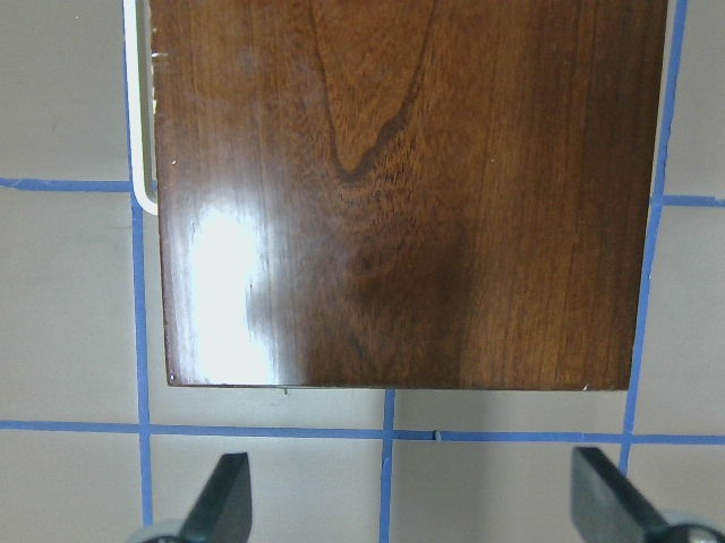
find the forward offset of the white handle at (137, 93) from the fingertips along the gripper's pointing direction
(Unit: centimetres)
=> about 17.5cm
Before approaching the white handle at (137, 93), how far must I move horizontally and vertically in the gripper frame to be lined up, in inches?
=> left by 6.0in, up by 5.8in
